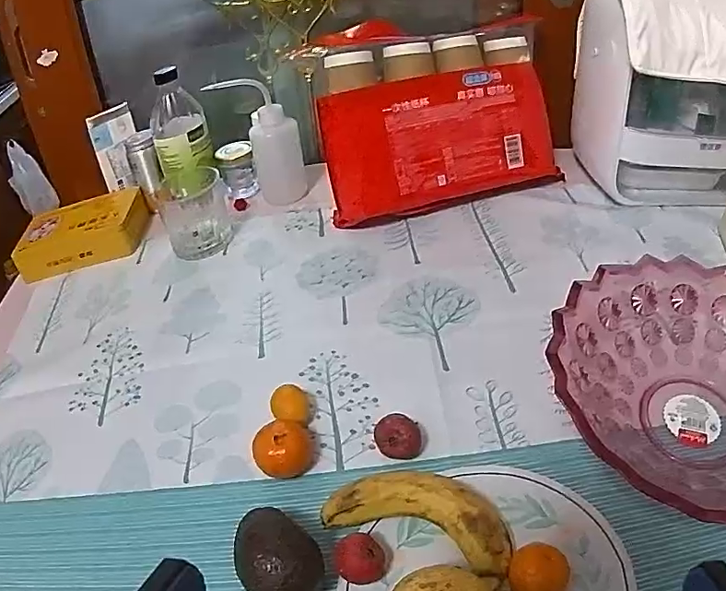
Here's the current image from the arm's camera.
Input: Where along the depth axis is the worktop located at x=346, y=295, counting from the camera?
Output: Depth: 576 mm.
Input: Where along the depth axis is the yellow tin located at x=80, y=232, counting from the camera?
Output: Depth: 672 mm.
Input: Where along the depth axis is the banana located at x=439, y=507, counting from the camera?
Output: Depth: 355 mm.
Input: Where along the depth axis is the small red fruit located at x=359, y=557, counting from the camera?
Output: Depth: 332 mm.
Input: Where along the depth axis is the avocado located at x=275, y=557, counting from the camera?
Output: Depth: 316 mm.
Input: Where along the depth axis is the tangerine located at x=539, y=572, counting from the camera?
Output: Depth: 306 mm.
